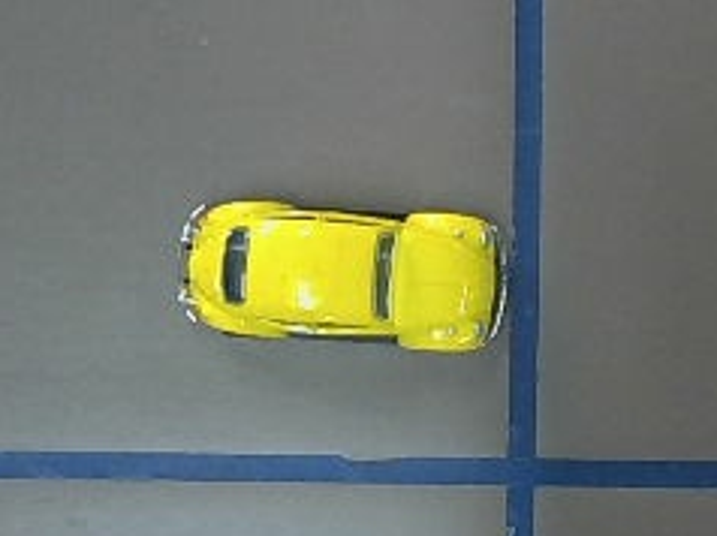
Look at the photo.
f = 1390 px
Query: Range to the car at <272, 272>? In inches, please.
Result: About 18.4 inches
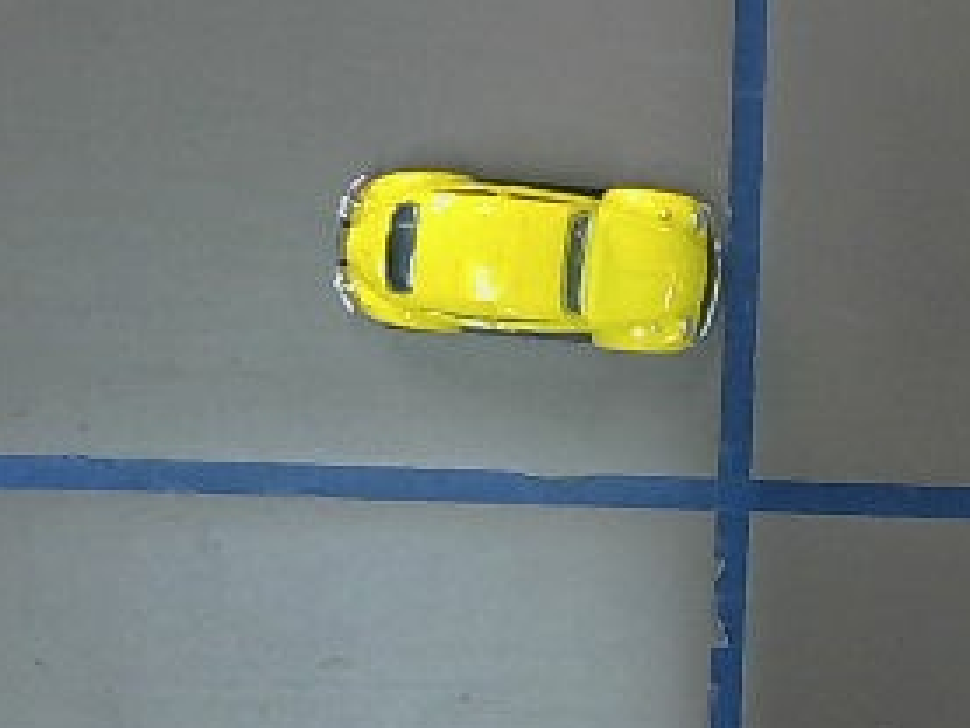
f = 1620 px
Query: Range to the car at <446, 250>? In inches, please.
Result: About 18.2 inches
